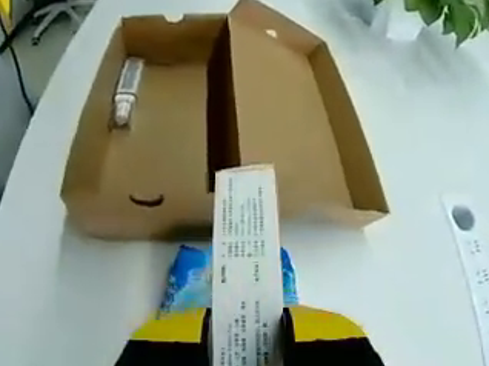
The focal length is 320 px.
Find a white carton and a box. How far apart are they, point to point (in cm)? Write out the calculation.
White carton: at (248, 280), depth ≈ 12.3 cm
Box: at (240, 88), depth ≈ 33.2 cm
Difference in the image plane ≈ 12.7 cm
Depth difference = 33.2 - 12.3 = 20.9 cm
Straight-line distance = √(difference in the image plane² + depth difference²) = √(12.7² + 20.9²) = 24.5 cm
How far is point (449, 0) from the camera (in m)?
0.422
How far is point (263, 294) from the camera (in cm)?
11.9
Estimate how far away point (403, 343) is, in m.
0.268
